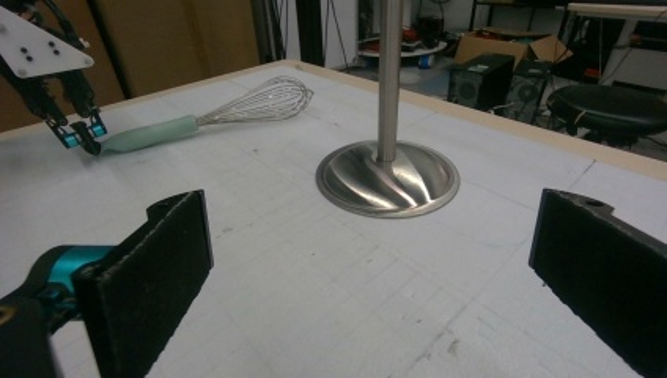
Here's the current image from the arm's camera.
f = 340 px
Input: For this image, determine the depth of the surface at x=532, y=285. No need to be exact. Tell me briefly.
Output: Looks like 237 millimetres.
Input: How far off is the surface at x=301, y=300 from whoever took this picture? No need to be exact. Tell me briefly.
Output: Roughly 237 millimetres from the viewpoint.
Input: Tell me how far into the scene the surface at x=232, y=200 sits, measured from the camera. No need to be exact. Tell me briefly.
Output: About 337 millimetres.
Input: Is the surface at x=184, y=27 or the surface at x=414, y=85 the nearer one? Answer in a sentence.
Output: The surface at x=184, y=27 is in front.
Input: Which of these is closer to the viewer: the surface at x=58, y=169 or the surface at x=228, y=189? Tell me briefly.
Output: The surface at x=228, y=189.
